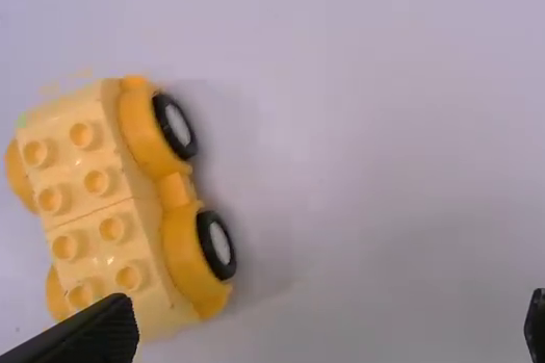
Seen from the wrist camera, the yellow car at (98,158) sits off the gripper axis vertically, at 1.8 centimetres up.
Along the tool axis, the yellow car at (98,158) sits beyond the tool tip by 4.8 centimetres.
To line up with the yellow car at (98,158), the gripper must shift left.
